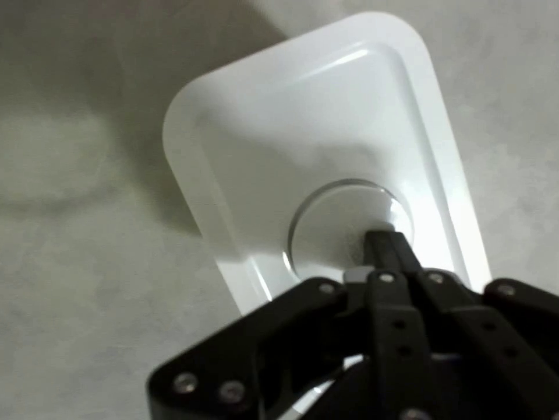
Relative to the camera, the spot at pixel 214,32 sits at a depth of 11.6in.
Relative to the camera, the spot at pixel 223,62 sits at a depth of 11.9in.
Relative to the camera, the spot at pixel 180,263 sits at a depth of 13.5in.
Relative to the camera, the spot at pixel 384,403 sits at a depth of 2.8in.
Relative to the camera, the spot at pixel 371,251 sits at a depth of 5.9in.
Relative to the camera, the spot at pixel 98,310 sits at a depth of 13.7in.
